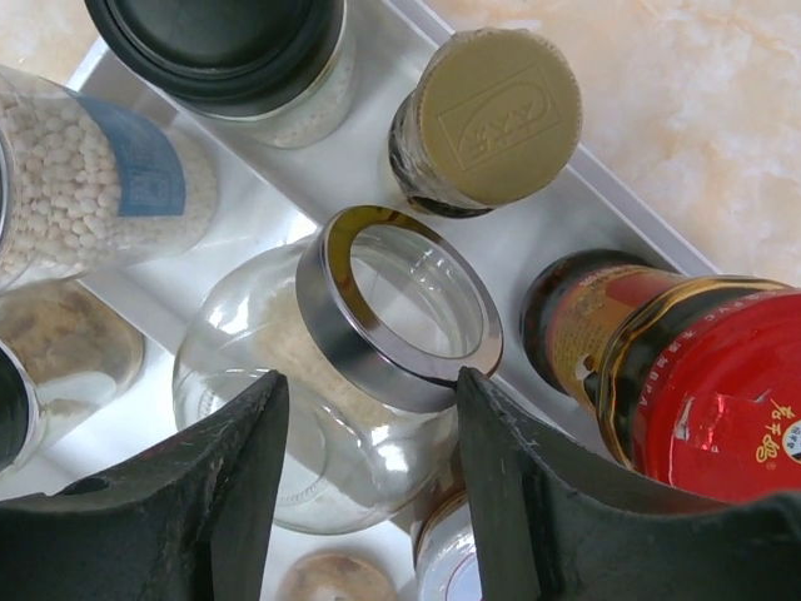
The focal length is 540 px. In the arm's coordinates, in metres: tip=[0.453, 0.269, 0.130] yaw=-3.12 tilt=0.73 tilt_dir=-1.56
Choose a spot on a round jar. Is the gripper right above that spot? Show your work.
Round jar: at (354, 309)
Where the gripper would land: (372, 378)
Gap right in the image ≈ -0.004 m
Gap up in the image ≈ 0.020 m
Image right, in the arm's axes = (cos(yaw), sin(yaw)) = (cos(-3.12), sin(-3.12)) = (-1.000, -0.022)
Image up, in the arm's axes = (-sin(yaw), cos(yaw)) = (0.022, -1.000)
Move = gap right × image right + gap up × image up = -0.004 × (-1.000, -0.022) + 0.020 × (0.022, -1.000) = (0.004, -0.020) m
New position = tip + move = (0.453, 0.269) + (0.004, -0.020) = (0.457, 0.249) m
Distance to move = √(0.004² + (-0.020)²) = 0.02040 m
Lined up (within 0.02 m)? 0.02040 ≥ 0.02, so no
